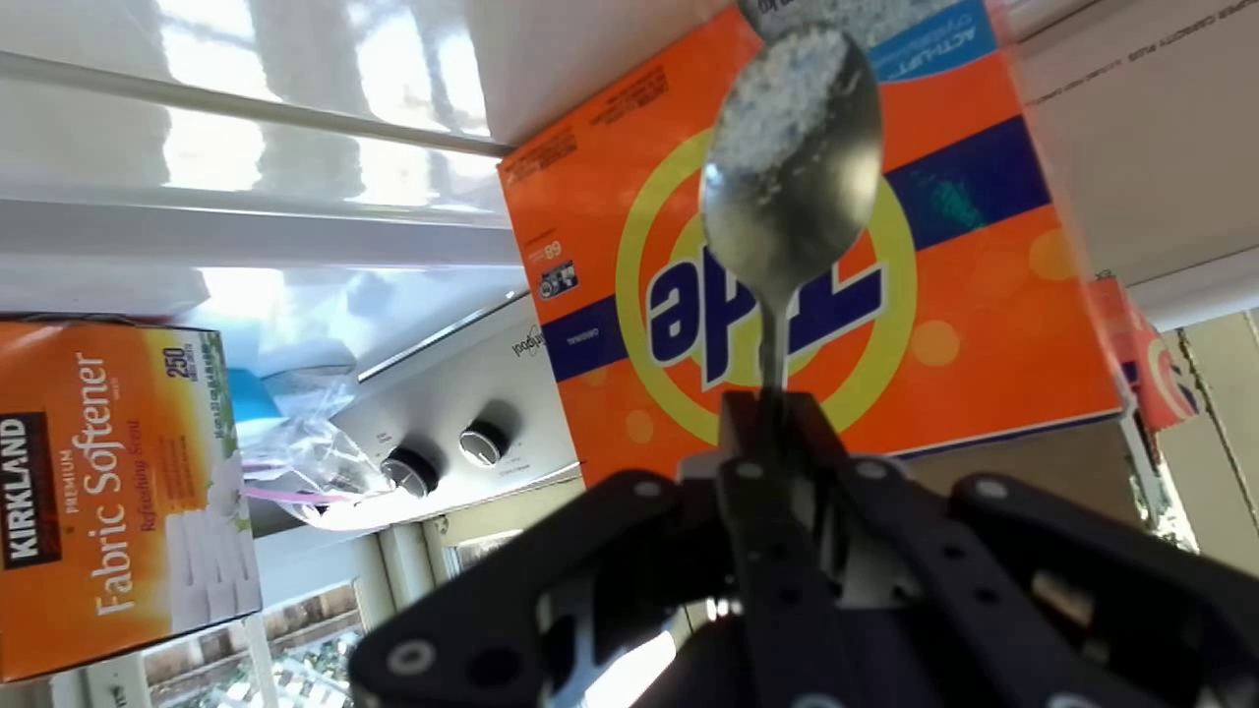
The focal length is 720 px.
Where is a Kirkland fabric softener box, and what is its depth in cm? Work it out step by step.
Pixel: (129, 492)
Edges: (130, 324), (130, 650)
Apparent span = 650 − 324 = 326 px
True span ≈ 18.4 cm
Depth = focal length × true span ÷ apparent span = 720 × 18.4 ÷ 326 = 40.6 cm
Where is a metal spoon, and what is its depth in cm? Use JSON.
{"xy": [797, 211], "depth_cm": 14.4}
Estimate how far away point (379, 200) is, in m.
0.379
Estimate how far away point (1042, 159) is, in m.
0.228
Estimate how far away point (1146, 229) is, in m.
0.404
